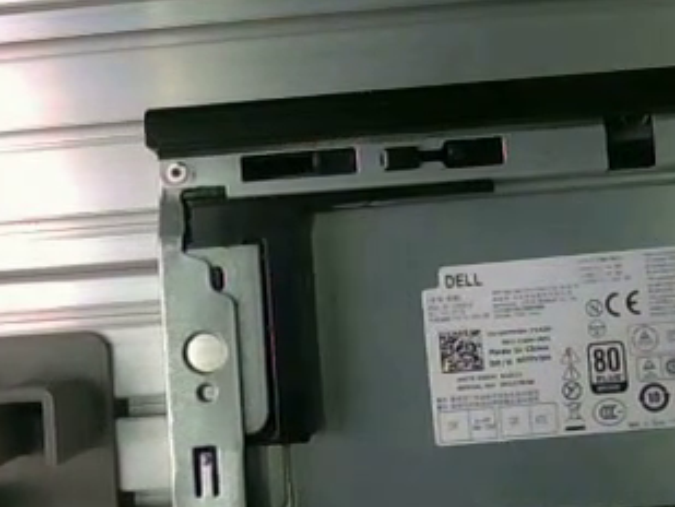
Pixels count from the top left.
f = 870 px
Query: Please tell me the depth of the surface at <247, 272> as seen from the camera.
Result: 0.197 metres.
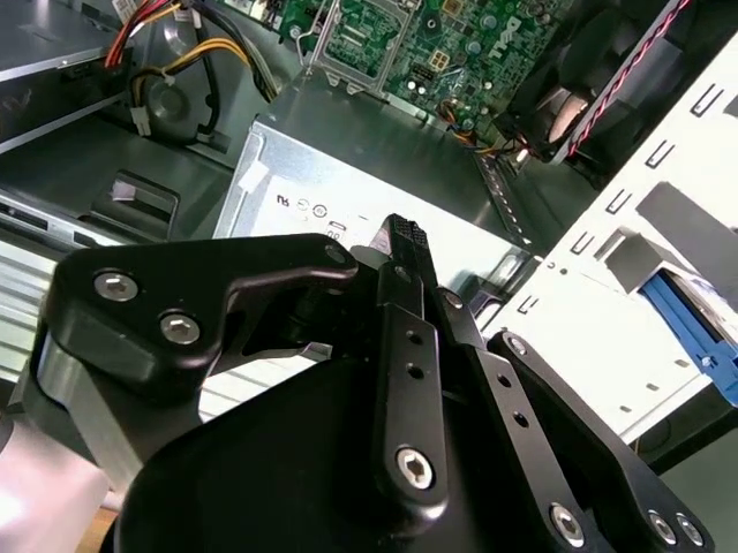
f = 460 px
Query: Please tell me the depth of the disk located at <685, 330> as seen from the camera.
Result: 0.312 metres.
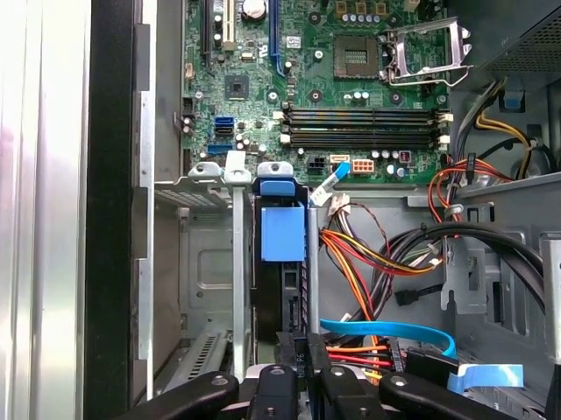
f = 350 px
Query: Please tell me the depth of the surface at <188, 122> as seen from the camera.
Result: 0.297 metres.
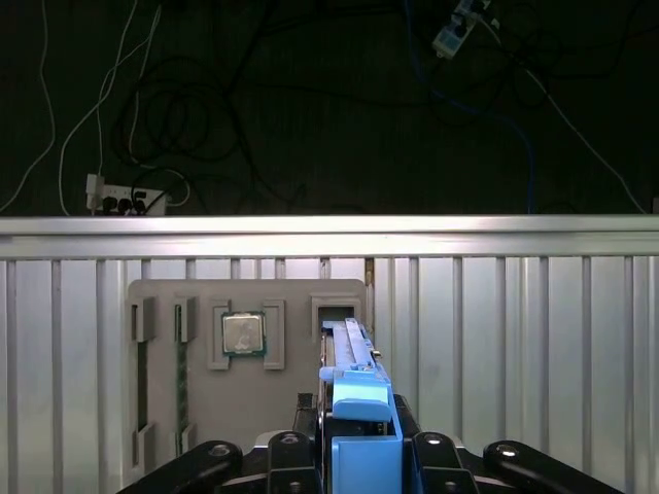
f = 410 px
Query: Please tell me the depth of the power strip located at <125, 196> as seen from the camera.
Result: 1.164 metres.
